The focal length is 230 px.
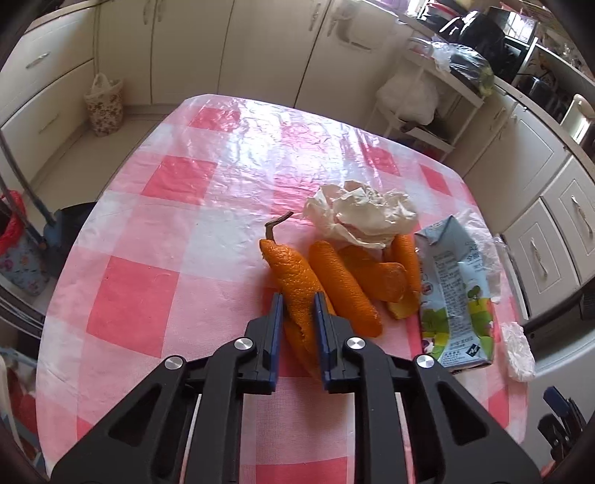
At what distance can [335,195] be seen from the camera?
0.520 ft

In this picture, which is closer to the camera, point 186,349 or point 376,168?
point 186,349

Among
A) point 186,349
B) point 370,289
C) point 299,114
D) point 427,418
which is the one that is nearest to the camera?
point 427,418

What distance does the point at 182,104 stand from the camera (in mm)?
240

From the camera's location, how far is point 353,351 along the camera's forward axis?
0.072 m

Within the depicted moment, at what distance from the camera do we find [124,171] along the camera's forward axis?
0.519 ft

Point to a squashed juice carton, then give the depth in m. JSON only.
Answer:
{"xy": [454, 287], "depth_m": 0.141}

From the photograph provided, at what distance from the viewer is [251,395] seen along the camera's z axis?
0.102 m

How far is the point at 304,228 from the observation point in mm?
178

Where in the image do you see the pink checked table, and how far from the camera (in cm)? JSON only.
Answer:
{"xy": [156, 223], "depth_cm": 14.3}

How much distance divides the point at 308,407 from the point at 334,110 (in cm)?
108.5

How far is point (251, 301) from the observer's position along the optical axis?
134mm

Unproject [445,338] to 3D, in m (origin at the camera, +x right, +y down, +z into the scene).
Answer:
(0.108, 0.070, 0.129)

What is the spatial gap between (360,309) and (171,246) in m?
0.128

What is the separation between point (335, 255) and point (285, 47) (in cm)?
96.6

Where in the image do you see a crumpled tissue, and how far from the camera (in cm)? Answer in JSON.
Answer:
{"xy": [361, 216], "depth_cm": 15.3}

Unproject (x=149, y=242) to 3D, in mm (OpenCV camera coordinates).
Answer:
(-99, 0, 134)

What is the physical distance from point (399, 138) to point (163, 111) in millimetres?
1222

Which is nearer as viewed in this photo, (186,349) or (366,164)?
(186,349)

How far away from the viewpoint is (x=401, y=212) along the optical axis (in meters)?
0.150
